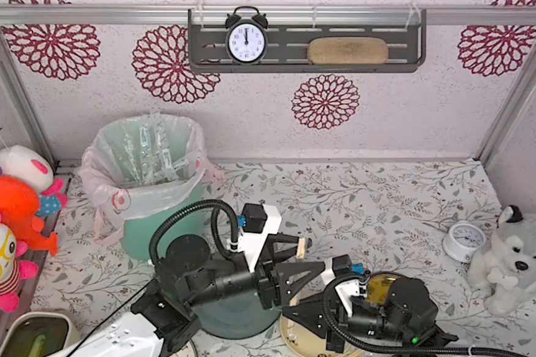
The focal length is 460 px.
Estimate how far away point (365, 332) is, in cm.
70.7
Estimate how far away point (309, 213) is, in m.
1.131
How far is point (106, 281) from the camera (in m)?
1.009
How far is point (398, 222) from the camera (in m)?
1.116
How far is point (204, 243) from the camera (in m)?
0.586
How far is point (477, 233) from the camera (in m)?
1.040
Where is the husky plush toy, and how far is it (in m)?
(511, 267), 0.856 m
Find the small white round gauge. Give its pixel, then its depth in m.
(463, 239), 1.031 m
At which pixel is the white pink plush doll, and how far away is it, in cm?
(51, 191), 103.0 cm
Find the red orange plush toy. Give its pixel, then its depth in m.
(27, 225), 0.982 m
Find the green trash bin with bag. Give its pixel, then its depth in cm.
(137, 163), 94.4 cm
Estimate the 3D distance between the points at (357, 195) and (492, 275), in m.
0.366
